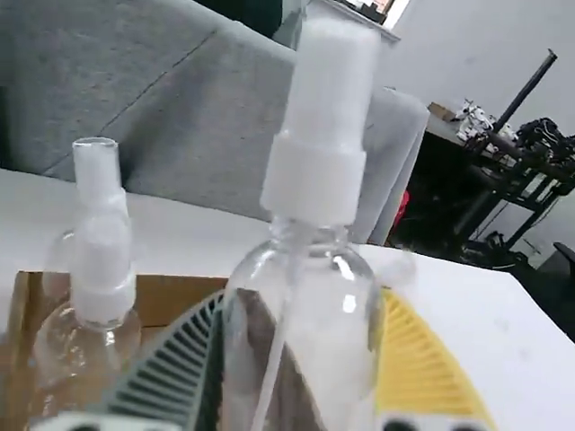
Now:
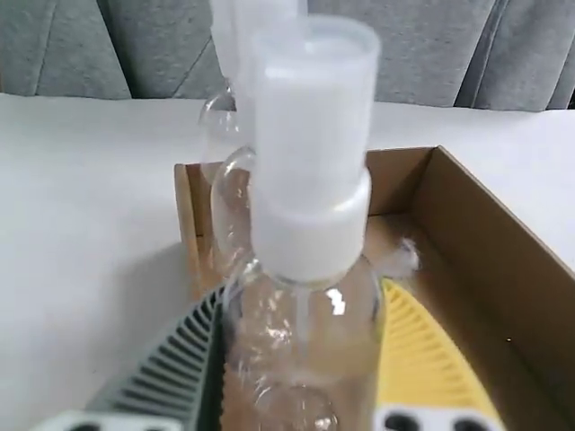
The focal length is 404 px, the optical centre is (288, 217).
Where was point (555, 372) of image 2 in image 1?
out of view
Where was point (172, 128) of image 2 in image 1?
[35, 210]
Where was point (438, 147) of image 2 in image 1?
hidden
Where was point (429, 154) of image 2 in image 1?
hidden
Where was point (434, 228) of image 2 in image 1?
hidden
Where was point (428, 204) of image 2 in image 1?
hidden
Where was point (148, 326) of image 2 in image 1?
out of view
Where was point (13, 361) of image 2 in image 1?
out of view
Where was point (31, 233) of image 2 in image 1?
out of view
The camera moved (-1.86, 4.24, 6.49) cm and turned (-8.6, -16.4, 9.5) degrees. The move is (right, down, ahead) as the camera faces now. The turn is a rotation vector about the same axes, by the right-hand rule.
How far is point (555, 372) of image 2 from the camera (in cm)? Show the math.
In image 1: out of view, so can't triangulate
Depth by eye ≈ 18.7 cm
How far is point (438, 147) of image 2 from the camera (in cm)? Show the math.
In image 1: hidden, so can't triangulate
Depth by eye ≈ 25.1 cm
